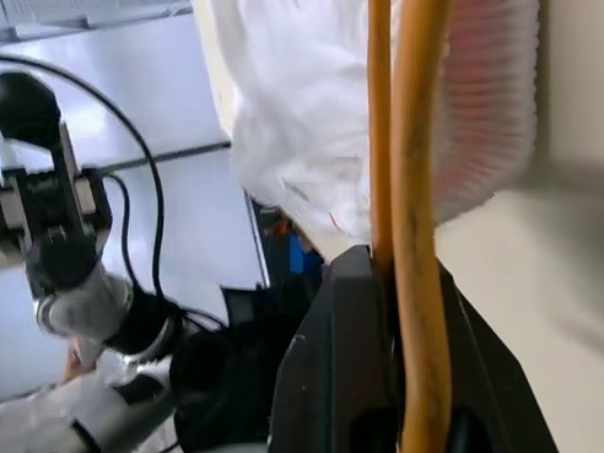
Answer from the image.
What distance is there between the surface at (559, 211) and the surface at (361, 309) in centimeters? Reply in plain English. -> From the surface at (559, 211) to the surface at (361, 309) it is 7 cm.
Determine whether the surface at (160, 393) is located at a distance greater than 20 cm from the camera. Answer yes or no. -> yes
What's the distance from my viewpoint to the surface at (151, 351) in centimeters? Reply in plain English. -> Seen from the camera, the surface at (151, 351) lies at a depth of 44 cm.
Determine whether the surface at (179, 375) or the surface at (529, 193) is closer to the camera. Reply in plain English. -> Comparing how far the surface at (179, 375) and the surface at (529, 193) are from the camera, the nearer is the surface at (529, 193).
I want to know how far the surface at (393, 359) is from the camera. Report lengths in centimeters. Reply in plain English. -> Seen from the camera, the surface at (393, 359) lies at a depth of 7 cm.
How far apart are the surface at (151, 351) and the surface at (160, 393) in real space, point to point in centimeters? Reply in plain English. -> As the crow flies, the surface at (151, 351) to the surface at (160, 393) is 4 cm.
